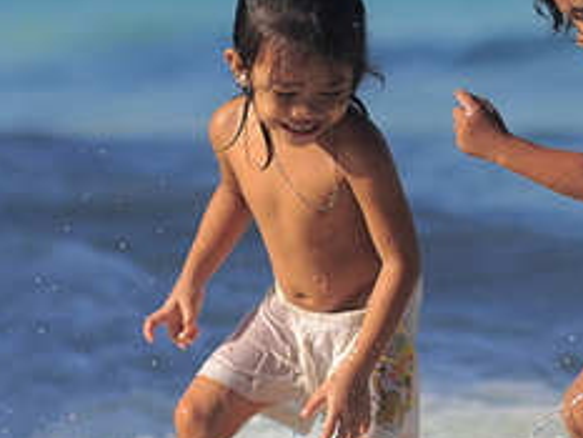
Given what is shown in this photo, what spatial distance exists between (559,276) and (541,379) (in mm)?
3069

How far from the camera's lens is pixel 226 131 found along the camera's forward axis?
7074mm

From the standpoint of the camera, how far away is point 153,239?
54.1ft

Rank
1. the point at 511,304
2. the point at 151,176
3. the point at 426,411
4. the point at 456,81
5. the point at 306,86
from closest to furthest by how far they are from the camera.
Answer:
the point at 306,86 → the point at 426,411 → the point at 511,304 → the point at 151,176 → the point at 456,81

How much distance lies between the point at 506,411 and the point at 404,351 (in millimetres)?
3570

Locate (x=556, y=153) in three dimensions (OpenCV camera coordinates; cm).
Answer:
(46, -11, 628)

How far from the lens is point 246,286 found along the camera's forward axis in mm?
14237

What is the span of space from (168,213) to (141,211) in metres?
0.16

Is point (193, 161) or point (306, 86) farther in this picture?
point (193, 161)

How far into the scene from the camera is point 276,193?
6.95 meters

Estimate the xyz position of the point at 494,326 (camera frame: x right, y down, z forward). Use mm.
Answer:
(725, 385, 12979)

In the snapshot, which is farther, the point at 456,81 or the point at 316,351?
the point at 456,81

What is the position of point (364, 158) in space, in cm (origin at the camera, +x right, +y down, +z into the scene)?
(13, -11, 667)

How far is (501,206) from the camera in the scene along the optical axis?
16961 mm

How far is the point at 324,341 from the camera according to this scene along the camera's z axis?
273 inches

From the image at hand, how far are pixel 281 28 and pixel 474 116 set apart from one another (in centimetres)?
38

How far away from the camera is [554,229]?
15815 mm

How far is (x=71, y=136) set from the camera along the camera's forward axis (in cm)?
2524

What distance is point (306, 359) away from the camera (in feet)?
22.8

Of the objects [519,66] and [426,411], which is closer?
[426,411]

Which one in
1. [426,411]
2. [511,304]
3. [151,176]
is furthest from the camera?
[151,176]

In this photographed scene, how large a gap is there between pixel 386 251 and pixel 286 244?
37 centimetres

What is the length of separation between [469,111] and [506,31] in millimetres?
32864
